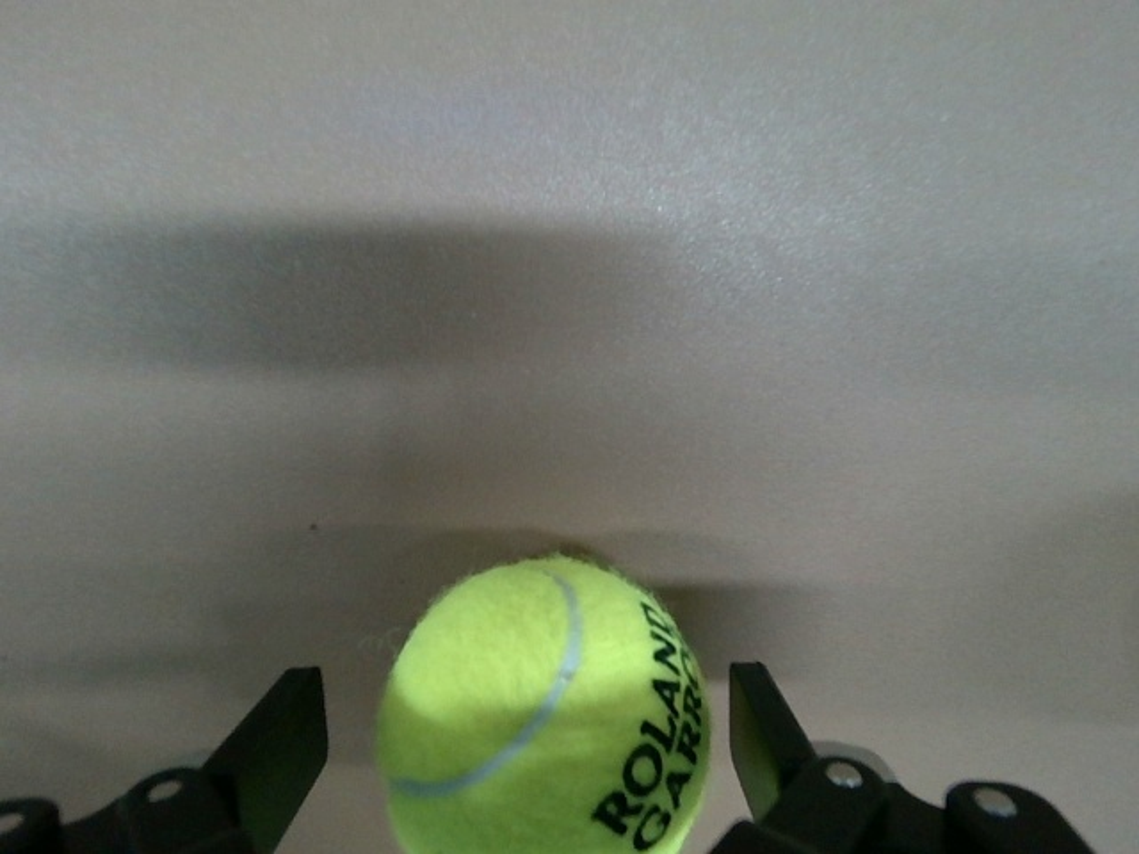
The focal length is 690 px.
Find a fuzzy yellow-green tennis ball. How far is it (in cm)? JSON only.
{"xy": [543, 710], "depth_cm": 11.1}
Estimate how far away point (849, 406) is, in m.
0.157
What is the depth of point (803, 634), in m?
0.171
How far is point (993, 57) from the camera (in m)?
0.140
